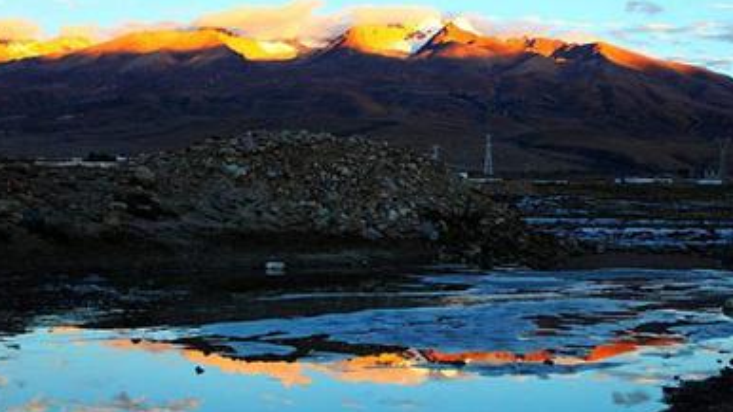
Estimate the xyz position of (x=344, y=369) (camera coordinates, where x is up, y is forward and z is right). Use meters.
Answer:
(-2.48, 17.89, -0.33)

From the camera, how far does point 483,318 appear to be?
966 inches

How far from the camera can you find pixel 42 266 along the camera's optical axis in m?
31.7

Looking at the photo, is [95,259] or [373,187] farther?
[373,187]

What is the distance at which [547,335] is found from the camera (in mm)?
22029

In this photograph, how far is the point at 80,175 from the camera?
4127cm

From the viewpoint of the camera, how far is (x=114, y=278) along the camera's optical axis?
3104cm

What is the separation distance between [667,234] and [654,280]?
27.5 meters

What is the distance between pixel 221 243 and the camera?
37.8 m

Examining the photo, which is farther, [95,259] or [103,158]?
[103,158]

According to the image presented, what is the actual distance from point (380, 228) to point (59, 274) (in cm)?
1394

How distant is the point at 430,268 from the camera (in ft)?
123

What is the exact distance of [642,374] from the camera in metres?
17.8

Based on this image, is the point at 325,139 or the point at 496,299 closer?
the point at 496,299

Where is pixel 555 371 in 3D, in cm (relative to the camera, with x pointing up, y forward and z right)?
(-254, 1791, 290)

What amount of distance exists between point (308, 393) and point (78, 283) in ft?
49.3

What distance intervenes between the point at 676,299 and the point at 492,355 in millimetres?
11751

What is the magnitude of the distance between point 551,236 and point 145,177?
15.7 m

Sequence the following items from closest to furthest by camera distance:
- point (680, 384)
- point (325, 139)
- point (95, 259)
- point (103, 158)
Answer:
point (680, 384)
point (95, 259)
point (325, 139)
point (103, 158)

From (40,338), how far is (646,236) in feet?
142

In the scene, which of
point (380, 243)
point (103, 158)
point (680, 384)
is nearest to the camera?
point (680, 384)

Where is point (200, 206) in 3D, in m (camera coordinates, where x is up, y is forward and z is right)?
(0.00, 40.08, -5.61)

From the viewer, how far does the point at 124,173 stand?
42.1 m
